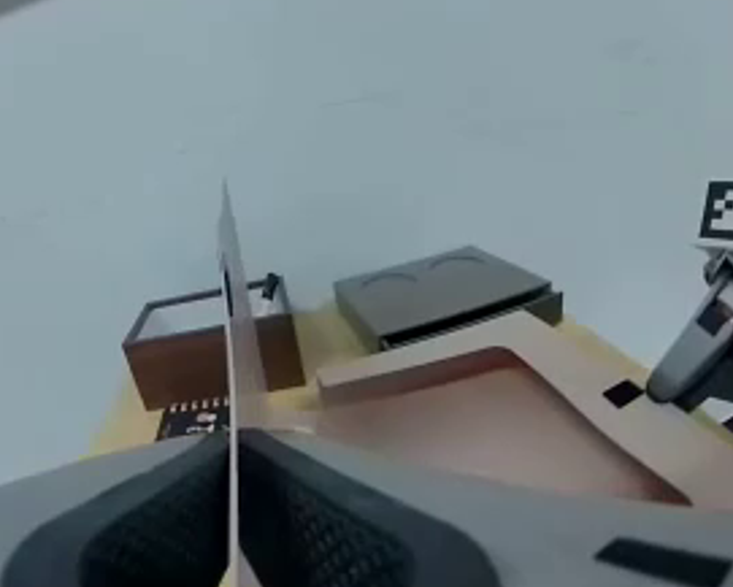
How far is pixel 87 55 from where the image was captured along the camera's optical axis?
1.458ft

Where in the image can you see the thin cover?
(242, 358)

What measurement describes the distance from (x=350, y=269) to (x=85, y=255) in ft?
1.427

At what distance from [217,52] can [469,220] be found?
47.3 centimetres

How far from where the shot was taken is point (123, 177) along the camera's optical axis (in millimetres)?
524

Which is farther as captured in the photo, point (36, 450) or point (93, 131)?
point (36, 450)

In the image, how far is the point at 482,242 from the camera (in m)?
0.704

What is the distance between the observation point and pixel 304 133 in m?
0.573

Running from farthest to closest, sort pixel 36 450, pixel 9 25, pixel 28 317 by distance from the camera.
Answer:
1. pixel 36 450
2. pixel 28 317
3. pixel 9 25

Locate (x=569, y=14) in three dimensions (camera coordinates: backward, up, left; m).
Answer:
(-0.620, 0.453, -0.378)

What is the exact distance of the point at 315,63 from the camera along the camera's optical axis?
54.2 centimetres

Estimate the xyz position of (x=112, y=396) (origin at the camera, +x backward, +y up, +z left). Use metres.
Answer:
(-0.643, -0.203, 0.446)

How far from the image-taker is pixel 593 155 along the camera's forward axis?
2.347 feet

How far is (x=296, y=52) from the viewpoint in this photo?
52.9 cm

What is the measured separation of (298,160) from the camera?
585 mm

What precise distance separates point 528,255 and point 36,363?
0.911m

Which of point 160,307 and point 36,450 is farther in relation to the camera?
point 36,450

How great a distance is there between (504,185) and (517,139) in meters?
0.079
